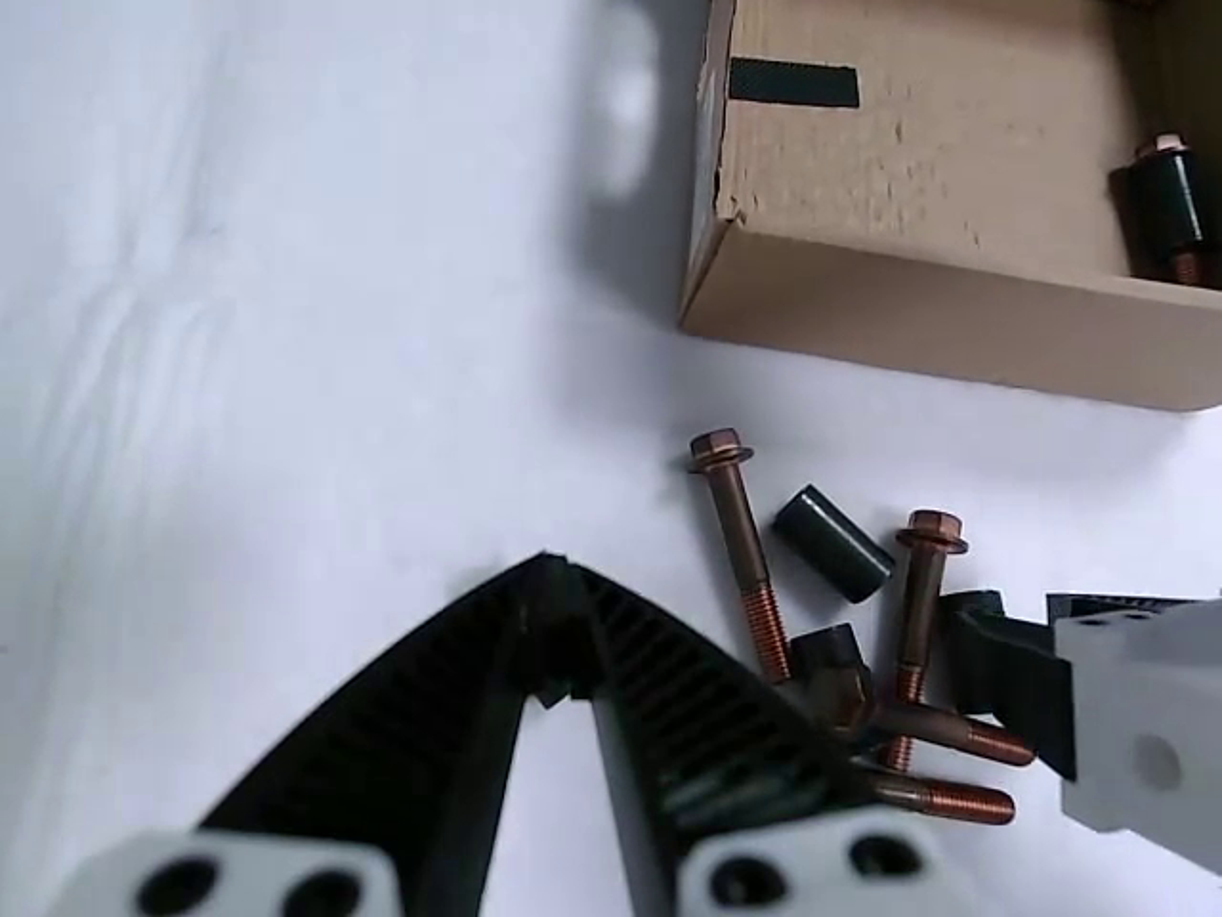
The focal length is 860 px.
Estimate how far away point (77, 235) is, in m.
0.26
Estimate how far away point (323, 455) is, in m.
0.25
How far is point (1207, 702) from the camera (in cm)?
13.8
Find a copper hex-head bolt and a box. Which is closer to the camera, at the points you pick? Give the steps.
Copper hex-head bolt: at (718, 449), depth ≈ 25.0 cm
Box: at (930, 228), depth ≈ 30.4 cm
Comparison: 25.0 < 30.4
Answer: copper hex-head bolt
